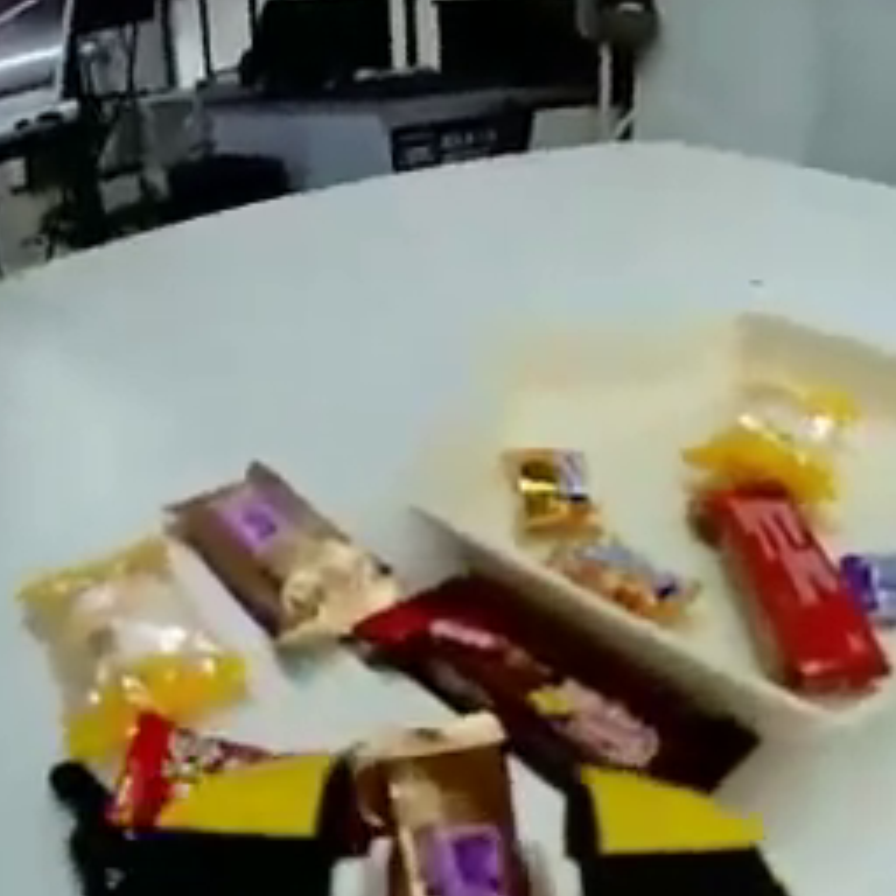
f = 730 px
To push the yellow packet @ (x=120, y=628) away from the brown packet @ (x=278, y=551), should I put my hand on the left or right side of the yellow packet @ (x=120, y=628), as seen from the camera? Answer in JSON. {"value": "right"}
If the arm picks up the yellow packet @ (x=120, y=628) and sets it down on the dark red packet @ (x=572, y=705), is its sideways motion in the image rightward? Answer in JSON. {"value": "yes"}
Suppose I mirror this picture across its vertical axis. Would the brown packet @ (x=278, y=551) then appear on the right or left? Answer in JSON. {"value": "right"}
